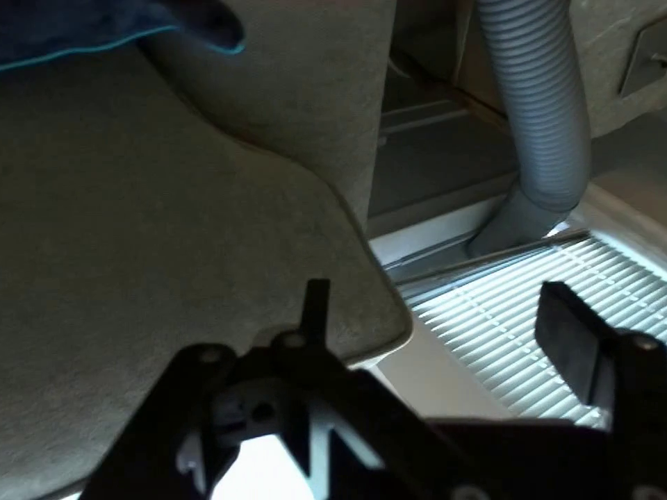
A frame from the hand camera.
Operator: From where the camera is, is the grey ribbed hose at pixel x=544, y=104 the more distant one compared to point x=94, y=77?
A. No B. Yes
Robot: B
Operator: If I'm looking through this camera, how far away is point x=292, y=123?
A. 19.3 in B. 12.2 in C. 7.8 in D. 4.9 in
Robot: A
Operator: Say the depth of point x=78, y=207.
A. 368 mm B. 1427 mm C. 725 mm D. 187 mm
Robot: A
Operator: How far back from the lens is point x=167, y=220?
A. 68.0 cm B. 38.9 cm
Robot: B
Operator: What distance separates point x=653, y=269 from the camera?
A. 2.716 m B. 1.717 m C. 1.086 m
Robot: C
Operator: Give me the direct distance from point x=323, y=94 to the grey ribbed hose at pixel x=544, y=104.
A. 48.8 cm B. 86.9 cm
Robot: A
